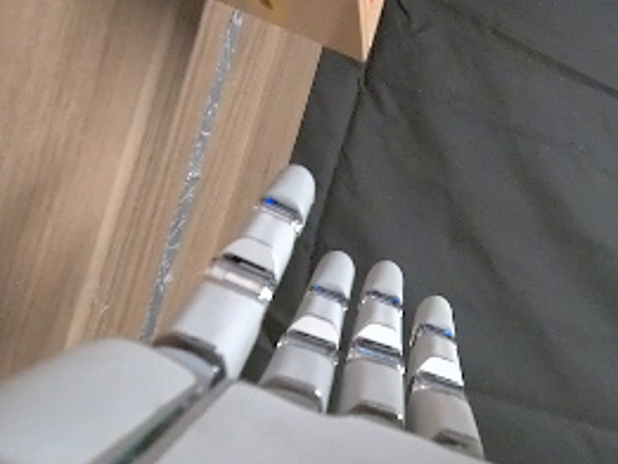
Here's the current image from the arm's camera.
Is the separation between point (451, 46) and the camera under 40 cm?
no

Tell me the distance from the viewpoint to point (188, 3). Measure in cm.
~28.2 cm

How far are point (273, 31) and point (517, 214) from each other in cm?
~33.9 cm

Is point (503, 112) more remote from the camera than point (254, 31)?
yes

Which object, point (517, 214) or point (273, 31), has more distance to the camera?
point (517, 214)

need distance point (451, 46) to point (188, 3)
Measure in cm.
~41.5 cm

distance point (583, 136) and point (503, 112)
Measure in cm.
~10.6 cm

